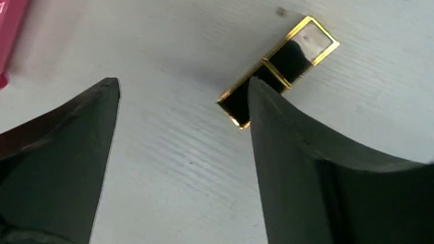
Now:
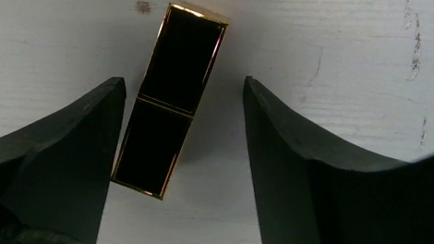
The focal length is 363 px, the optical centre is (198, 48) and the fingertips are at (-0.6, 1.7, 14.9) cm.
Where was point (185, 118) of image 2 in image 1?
[283, 86]
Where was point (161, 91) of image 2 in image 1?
[280, 63]
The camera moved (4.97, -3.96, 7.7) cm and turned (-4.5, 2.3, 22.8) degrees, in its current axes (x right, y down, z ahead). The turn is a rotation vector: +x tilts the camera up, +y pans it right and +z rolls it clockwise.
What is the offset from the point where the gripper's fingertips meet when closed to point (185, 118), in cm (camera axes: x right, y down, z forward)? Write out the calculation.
In image 1: (283, 86)
Lens distortion: small
Corrected for the turn = (283, 86) rotated by (4.5, -2.3, -22.8) degrees = (270, 25)
Disparity in y = 25 - 118 = -93 px
Pixels from centre = 25 - 48 = -23 px
Depth = (focal length · move down - pixels from centre · move ahead) / disparity = (363 · (-3.96) - (-23) · 7.7) / (-93) = (-1437.48 - (-177.1)) / (-93) = -1260.38 / (-93) = 13.6 cm
Right of the camera = (x - centre x) · depth / focal length = (185 - 198) · 13.6 / 363 = -0.5 cm
Down from the camera = (y - centre y) · depth / focal length = (118 - 48) · 13.6 / 363 = 2.6 cm
Offset = (right, down, depth) - fingertips = (-0.5, 2.6, 13.6) - (-0.6, 1.7, 14.9) = (0.1, 0.9, -1.3) cm
Between the fingers? yes
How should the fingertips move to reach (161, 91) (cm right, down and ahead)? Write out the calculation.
In image 1: (280, 63)
Lens distortion: small
Corrected for the turn = (280, 63) rotated by (4.5, -2.3, -22.8) degrees = (259, 5)
Disparity in x = 259 - 161 = 98 px
Pixels from centre = 259 - 198 = 61 px
Depth = (focal length · move right - pixels from centre · move ahead) / disparity = (363 · 4.97 - 61 · 7.7) / 98 = (1804.11 - 469.7) / 98 = 1334.41 / 98 = 13.6 cm
Right of the camera = (x - centre x) · depth / focal length = (161 - 198) · 13.6 / 363 = -1.4 cm
Down from the camera = (y - centre y) · depth / focal length = (91 - 48) · 13.6 / 363 = 1.6 cm
Offset = (right, down, depth) - fingertips = (-1.4, 1.6, 13.6) - (-0.6, 1.7, 14.9) = (-0.8, -0.1, -1.3) cm
Between the fingers? maybe
